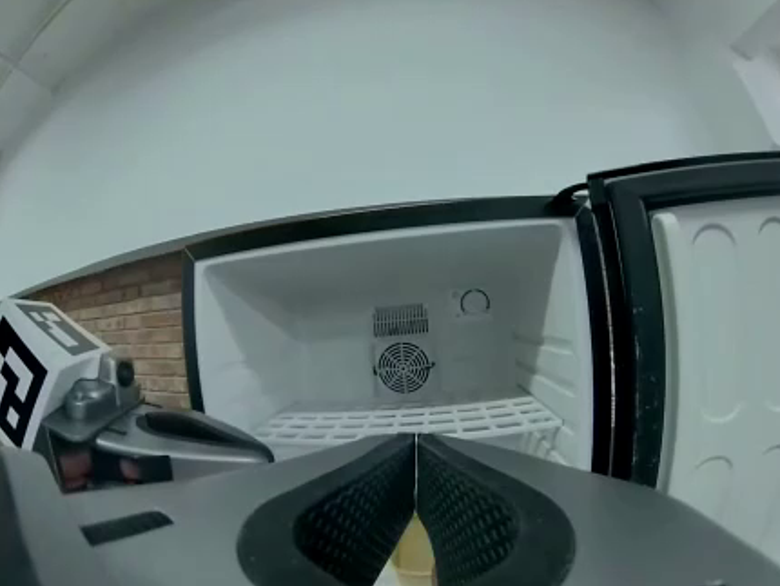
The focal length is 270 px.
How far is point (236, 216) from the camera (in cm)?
65.9
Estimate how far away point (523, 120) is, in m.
0.69
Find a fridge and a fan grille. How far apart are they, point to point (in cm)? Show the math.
Fridge: at (321, 340), depth ≈ 44.3 cm
Fan grille: at (401, 369), depth ≈ 43.1 cm
Difference across the image ≈ 14.4 cm
Depth difference = 44.3 - 43.1 = 1.2 cm
Distance = √(difference across the image² + depth difference²) = √(14.4² + 1.2²) = 14.4 cm
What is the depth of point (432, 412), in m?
0.34
